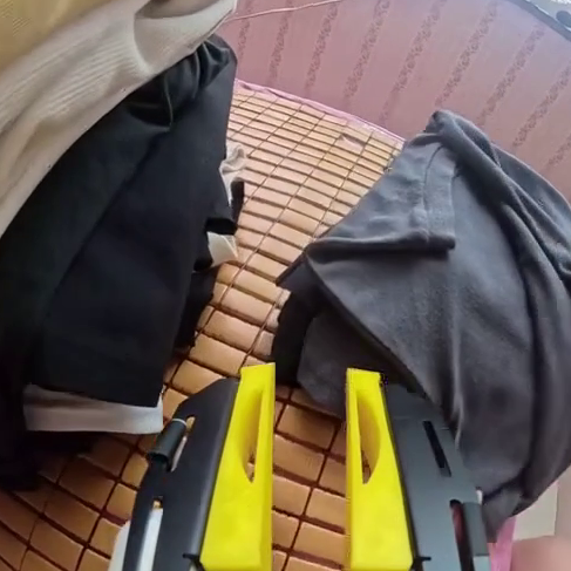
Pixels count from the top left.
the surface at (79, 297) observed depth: 0.15 m.
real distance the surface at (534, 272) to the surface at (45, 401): 0.41 m.
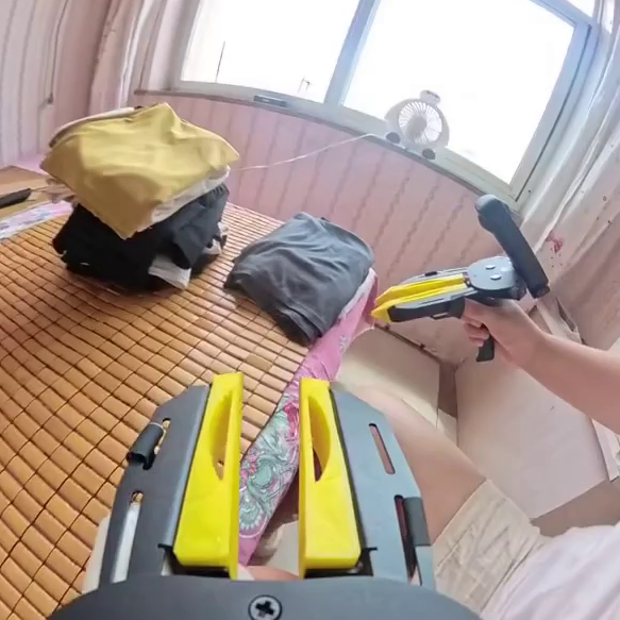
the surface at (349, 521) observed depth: 0.06 m.
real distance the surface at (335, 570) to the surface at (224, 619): 0.03 m.
